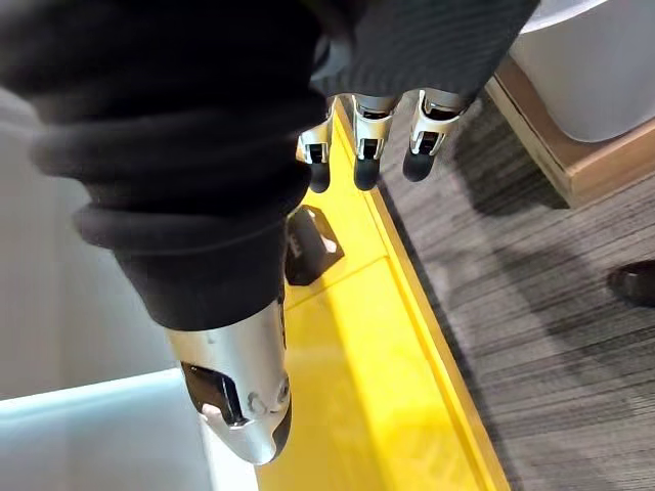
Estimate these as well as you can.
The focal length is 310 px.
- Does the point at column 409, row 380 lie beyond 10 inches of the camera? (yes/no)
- yes
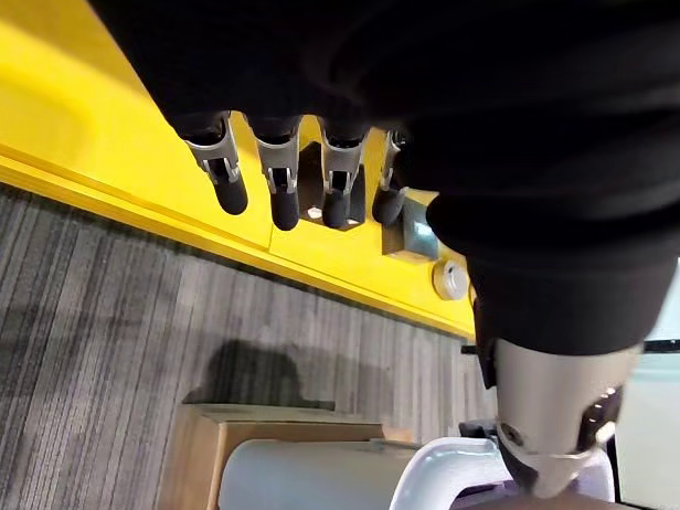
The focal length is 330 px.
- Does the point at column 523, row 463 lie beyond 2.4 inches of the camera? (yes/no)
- yes
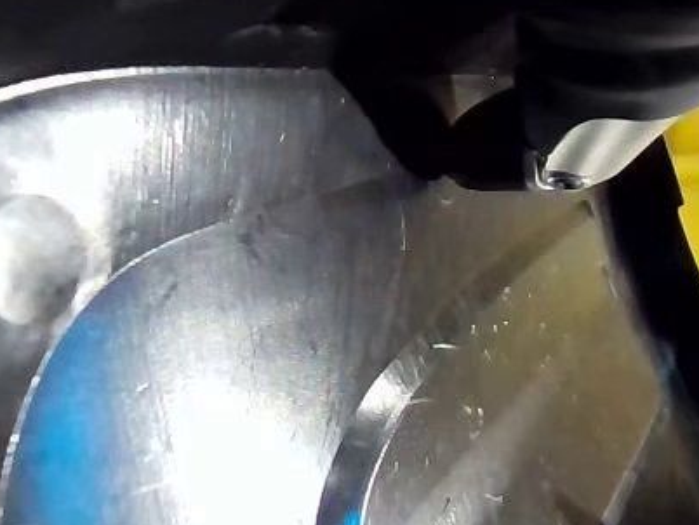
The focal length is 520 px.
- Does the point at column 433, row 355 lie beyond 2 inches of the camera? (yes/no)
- yes
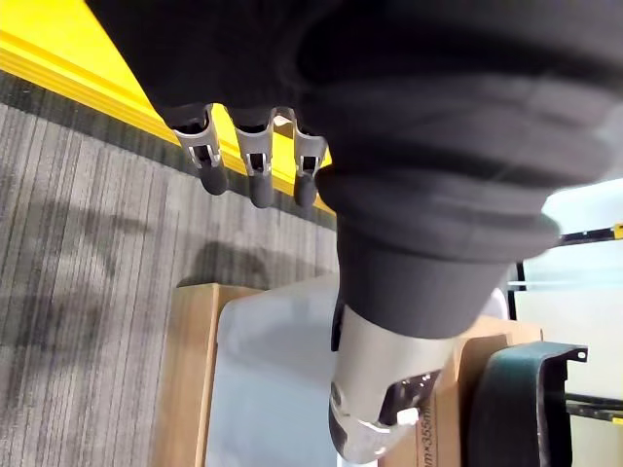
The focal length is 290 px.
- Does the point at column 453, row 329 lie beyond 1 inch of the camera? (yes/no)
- yes
